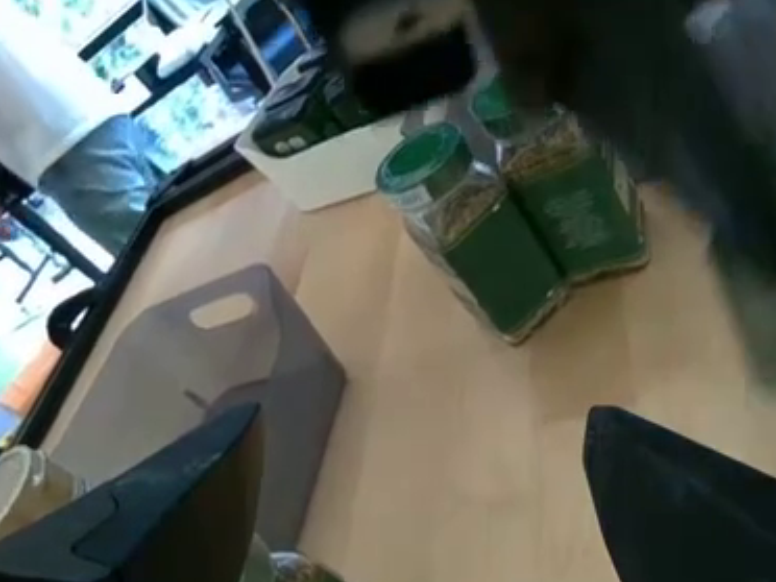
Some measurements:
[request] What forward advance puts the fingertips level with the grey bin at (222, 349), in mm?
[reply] 310 millimeters
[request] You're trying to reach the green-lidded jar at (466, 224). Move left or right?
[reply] right
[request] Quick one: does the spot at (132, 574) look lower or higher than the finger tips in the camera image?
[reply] lower
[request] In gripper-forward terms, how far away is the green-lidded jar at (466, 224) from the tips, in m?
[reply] 0.196 meters
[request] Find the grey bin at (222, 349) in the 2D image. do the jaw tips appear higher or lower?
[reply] lower
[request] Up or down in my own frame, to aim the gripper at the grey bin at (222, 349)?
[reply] down
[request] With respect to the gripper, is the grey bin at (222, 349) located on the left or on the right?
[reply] left
